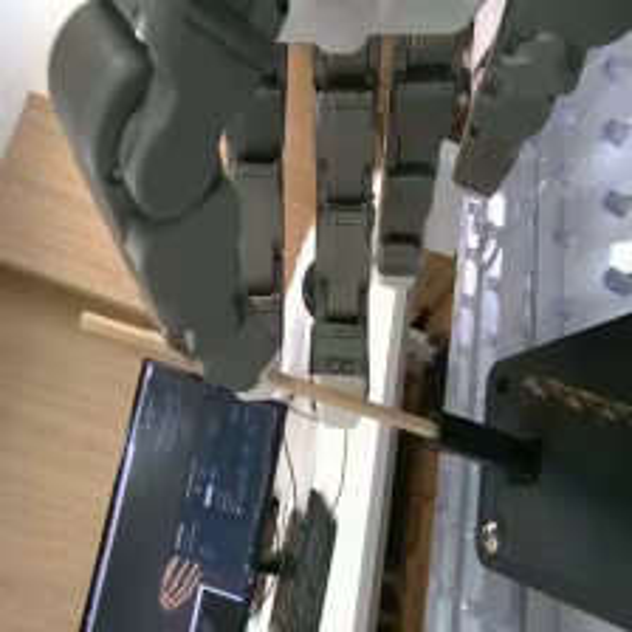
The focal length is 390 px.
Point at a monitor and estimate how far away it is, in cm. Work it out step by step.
Location: (181, 540)
Endpoints: (115, 495), (263, 530)
Apparent span = √((263 − 115)² + (530 − 495)²) = 152 px
Real span ≈ 32.0 cm
Distance = focal length × real span / apparent span = 390 × 32.0 / 152 = 82.1 cm
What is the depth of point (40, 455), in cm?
227.9
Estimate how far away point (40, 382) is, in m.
2.346
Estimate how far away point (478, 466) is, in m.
0.210
